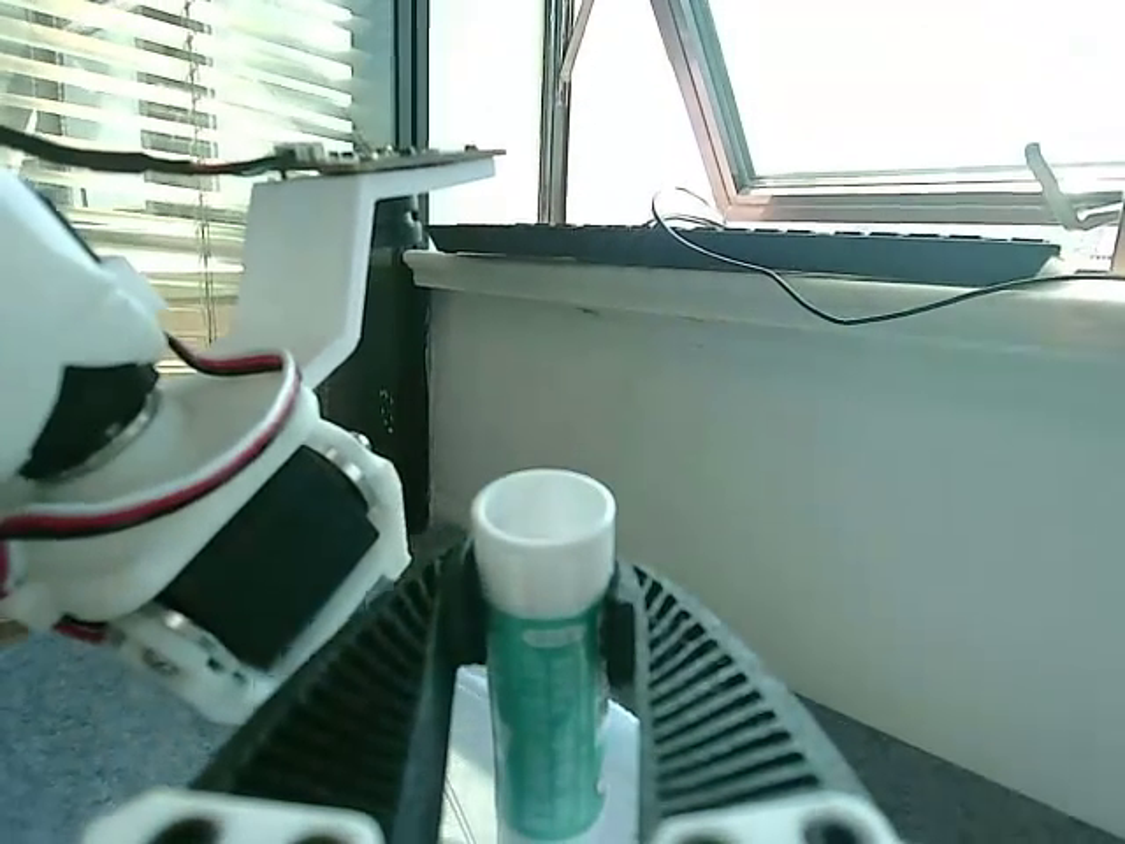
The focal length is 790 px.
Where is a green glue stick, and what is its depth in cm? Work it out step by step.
Position in the image: (540, 519)
Edges: (487, 656), (600, 656)
Apparent size = 600 - 487 = 113 px
True size: about 1.7 cm
Depth = focal length * true size / apparent size = 790 * 1.7 / 113 = 11.9 cm
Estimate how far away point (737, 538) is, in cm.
53.6
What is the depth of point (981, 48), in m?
0.765
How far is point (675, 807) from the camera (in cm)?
7.8
